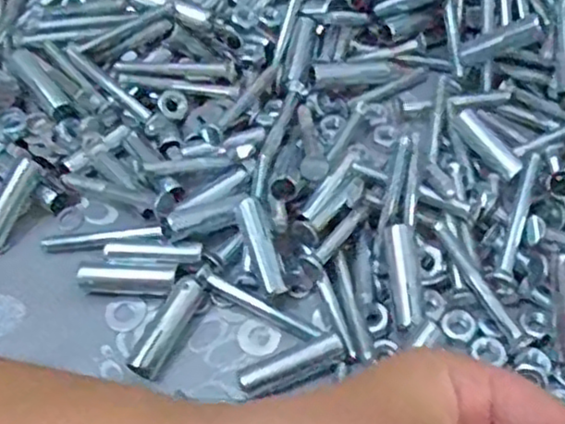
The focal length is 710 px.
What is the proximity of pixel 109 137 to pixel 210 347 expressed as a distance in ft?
0.375

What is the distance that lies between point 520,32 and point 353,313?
16.3cm

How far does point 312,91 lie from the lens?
1.117ft

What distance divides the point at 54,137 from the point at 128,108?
36 mm

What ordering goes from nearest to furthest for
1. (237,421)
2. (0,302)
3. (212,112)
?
(237,421) < (0,302) < (212,112)

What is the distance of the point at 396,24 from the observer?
1.135 feet

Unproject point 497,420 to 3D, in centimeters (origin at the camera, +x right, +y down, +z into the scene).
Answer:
(5.8, 5.6, 19.0)

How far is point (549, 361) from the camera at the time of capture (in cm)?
25.6

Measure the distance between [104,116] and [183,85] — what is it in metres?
0.039

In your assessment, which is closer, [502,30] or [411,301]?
[411,301]

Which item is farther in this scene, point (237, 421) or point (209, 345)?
point (209, 345)

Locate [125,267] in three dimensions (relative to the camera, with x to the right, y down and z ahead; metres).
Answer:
(-0.063, 0.022, 0.289)

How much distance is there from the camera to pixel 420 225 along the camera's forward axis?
0.935ft

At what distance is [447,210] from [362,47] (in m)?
0.115

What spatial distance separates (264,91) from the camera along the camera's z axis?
340 millimetres

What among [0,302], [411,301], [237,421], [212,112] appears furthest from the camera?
[212,112]

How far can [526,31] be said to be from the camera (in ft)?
1.097

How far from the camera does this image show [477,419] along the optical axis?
0.191m

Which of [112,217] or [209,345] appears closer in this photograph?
[209,345]

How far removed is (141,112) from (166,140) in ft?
0.064

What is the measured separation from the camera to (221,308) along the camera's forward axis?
280mm

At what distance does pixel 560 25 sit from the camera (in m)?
0.313

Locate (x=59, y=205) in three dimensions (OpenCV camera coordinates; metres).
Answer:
(-0.096, -0.003, 0.310)
